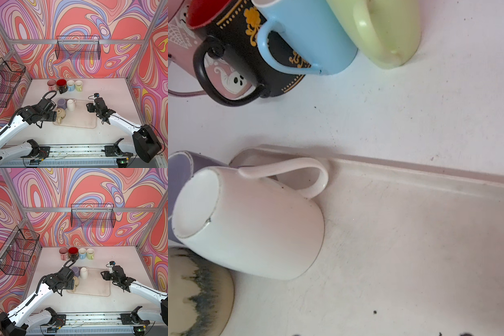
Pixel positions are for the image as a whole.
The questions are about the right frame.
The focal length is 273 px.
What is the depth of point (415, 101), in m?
0.28
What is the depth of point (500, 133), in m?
0.23
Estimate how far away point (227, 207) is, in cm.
19.0
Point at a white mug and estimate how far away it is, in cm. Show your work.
Position in the image: (254, 230)
Edges: (244, 272), (251, 166)
Size in the image = √((251 − 244)² + (272 − 166)²) = 106 px
Actual size ≈ 8.1 cm
Distance from the camera = focal length × actual size ÷ size in the image = 273 × 8.1 ÷ 106 = 20.9 cm
